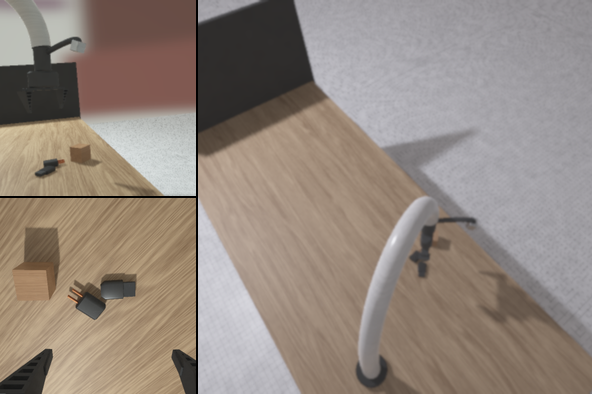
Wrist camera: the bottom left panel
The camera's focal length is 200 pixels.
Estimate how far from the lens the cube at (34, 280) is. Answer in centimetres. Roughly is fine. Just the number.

26

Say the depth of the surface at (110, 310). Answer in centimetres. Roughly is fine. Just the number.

32

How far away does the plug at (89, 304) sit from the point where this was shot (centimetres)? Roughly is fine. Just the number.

30

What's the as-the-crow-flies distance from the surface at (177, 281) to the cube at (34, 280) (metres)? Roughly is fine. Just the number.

0.21

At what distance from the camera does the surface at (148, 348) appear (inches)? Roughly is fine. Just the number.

14

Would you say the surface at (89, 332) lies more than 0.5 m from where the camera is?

No

